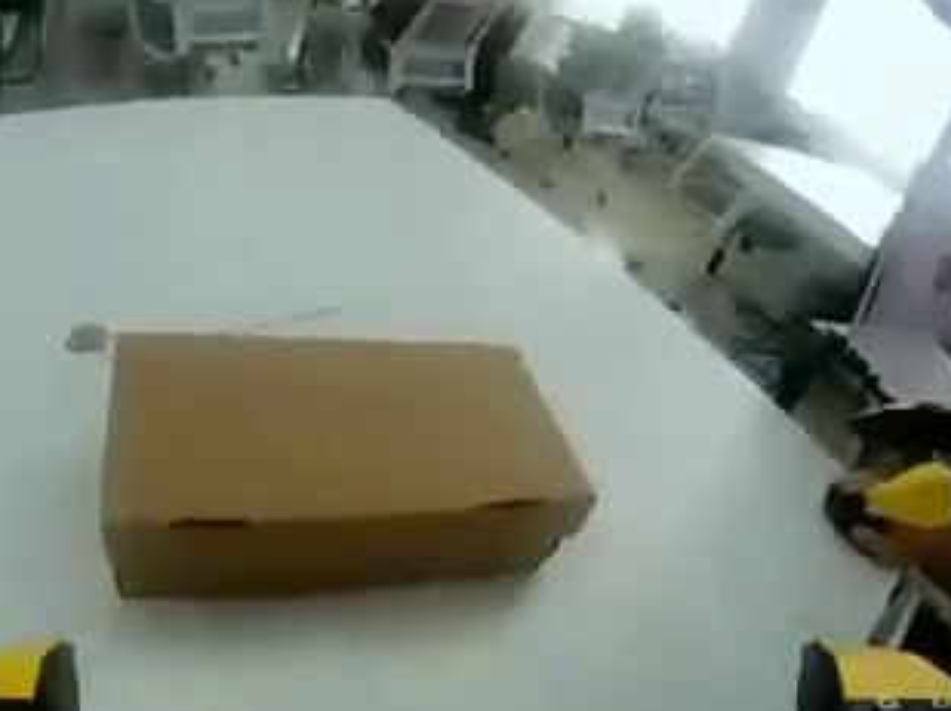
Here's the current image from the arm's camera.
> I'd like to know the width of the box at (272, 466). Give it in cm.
I'd estimate 16.5 cm.
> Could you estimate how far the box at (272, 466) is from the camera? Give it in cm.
The box at (272, 466) sits about 36.0 cm away.
